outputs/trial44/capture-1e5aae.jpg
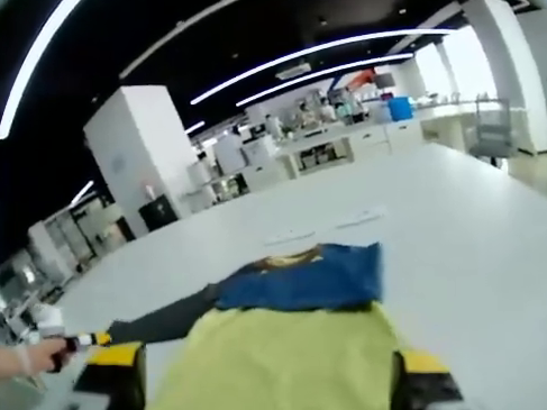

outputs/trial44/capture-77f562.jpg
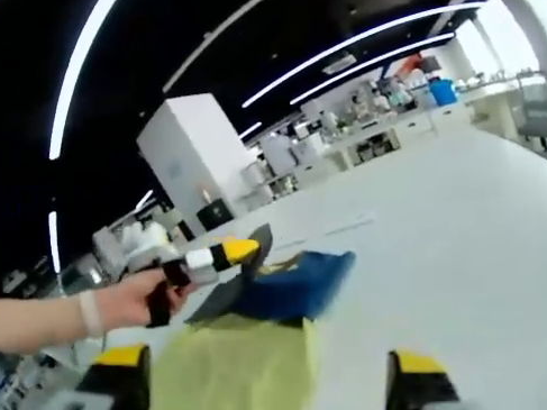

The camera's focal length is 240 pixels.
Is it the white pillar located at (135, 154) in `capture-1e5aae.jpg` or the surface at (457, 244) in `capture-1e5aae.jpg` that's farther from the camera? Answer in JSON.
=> {"estimate": "white pillar located at (135, 154) in `capture-1e5aae.jpg`"}
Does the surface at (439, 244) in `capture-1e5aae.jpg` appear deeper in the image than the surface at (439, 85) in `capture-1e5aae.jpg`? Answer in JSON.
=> {"estimate": false}
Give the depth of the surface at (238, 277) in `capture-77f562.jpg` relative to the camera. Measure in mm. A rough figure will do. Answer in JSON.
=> {"estimate_mm": 543}
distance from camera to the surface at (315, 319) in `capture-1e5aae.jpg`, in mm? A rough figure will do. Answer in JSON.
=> {"estimate_mm": 298}
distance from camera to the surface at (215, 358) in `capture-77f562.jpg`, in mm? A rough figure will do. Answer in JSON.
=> {"estimate_mm": 293}
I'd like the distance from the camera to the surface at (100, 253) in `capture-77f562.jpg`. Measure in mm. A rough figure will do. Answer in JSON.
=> {"estimate_mm": 4908}
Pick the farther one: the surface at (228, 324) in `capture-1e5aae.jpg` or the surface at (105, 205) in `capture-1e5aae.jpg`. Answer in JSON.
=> {"estimate": "surface at (105, 205) in `capture-1e5aae.jpg`"}
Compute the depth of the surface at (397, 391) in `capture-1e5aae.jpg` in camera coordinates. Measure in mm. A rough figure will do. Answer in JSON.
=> {"estimate_mm": 64}
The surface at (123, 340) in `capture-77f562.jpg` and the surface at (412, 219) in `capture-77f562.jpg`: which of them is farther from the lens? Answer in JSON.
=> {"estimate": "surface at (123, 340) in `capture-77f562.jpg`"}
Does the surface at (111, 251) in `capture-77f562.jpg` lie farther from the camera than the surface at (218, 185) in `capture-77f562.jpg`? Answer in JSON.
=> {"estimate": true}
